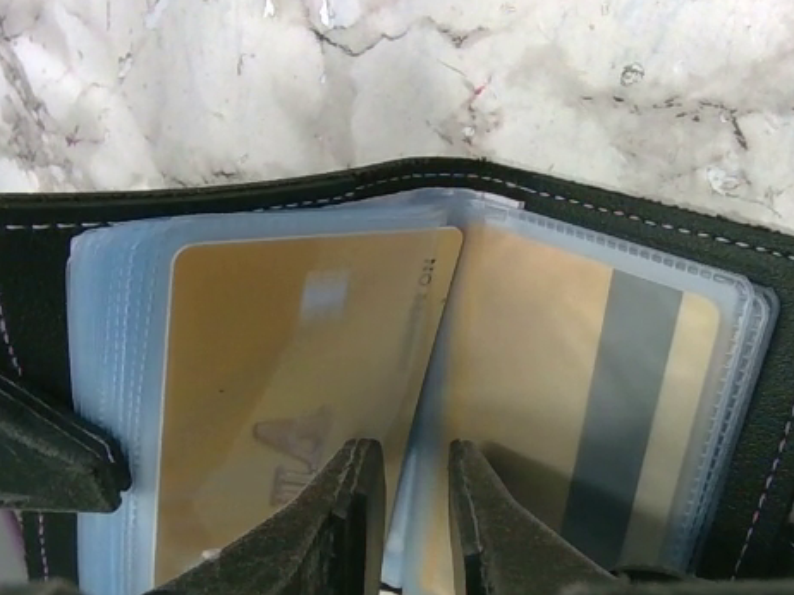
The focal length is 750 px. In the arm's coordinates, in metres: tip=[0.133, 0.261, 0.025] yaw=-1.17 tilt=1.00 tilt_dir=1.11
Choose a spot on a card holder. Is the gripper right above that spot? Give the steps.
Card holder: pixel (19, 233)
Spot straight below the gripper: (467, 441)
Offset right in the image ≈ -0.016 m
Offset up in the image ≈ 0.045 m
Image right, in the arm's axes = (cos(yaw), sin(yaw)) = (cos(-1.17), sin(-1.17)) = (0.390, -0.921)
Image up, in the arm's axes = (-sin(yaw), cos(yaw)) = (0.921, 0.390)
Move = offset right × image right + offset up × image up = -0.016 × (0.390, -0.921) + 0.045 × (0.921, 0.390) = (0.035, 0.032) m
Goal = tip + move = (0.133, 0.261) + (0.035, 0.032) = (0.168, 0.293) m
Distance to move = √(0.035² + 0.032²) = 0.047 m
Lined up (within 0.02 m)? 0.047 ≥ 0.02, so no
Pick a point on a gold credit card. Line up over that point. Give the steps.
Gold credit card: pixel (306, 313)
Spot straight below the gripper: (467, 441)
Offset right in the image ≈ -0.001 m
Offset up in the image ≈ 0.031 m
Image right, in the arm's axes = (cos(yaw), sin(yaw)) = (cos(-1.17), sin(-1.17)) = (0.390, -0.921)
Image up, in the arm's axes = (-sin(yaw), cos(yaw)) = (0.921, 0.390)
Move = offset right × image right + offset up × image up = -0.001 × (0.390, -0.921) + 0.031 × (0.921, 0.390) = (0.028, 0.013) m
Goal = tip + move = (0.133, 0.261) + (0.028, 0.013) = (0.161, 0.274) m
Distance to move = √(0.028² + 0.013²) = 0.031 m
Already lined up (within 0.02 m)? 0.031 ≥ 0.02, so no
